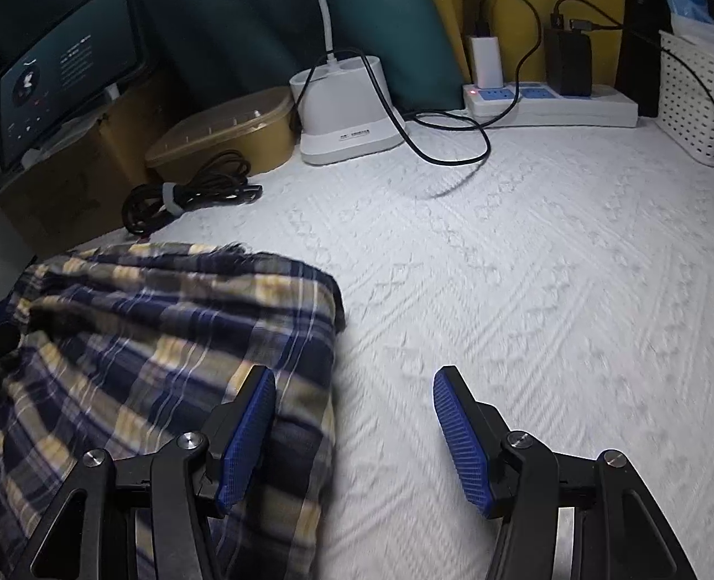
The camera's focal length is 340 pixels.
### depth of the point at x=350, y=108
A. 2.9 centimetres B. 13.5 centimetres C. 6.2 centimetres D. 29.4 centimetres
D.

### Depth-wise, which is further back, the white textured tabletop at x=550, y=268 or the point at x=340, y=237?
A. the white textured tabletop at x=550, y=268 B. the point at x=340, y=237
B.

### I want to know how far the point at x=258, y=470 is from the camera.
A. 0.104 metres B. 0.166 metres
A.

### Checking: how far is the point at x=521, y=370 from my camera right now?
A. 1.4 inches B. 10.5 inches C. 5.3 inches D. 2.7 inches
C.

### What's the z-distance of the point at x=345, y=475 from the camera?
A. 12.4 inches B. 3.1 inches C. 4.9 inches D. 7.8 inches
C.

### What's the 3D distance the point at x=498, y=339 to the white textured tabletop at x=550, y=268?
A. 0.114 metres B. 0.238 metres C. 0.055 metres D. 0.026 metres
C.

